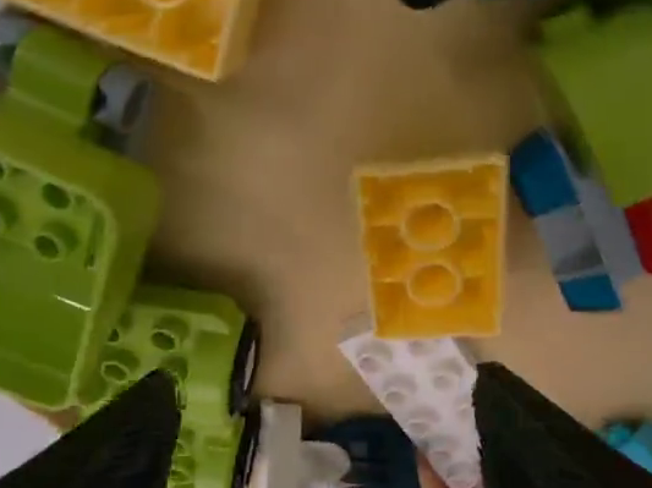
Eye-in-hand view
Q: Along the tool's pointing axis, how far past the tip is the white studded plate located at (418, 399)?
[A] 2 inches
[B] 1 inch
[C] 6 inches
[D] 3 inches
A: [A] 2 inches
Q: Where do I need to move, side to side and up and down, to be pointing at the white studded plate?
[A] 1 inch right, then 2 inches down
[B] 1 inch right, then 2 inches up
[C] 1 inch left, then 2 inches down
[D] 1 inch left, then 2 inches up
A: [A] 1 inch right, then 2 inches down
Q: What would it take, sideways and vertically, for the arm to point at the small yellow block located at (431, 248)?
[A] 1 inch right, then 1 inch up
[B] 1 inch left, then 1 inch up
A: [A] 1 inch right, then 1 inch up
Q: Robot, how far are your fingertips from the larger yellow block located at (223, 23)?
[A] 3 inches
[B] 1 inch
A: [A] 3 inches
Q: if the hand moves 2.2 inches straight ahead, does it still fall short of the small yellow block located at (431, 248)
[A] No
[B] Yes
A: [A] No
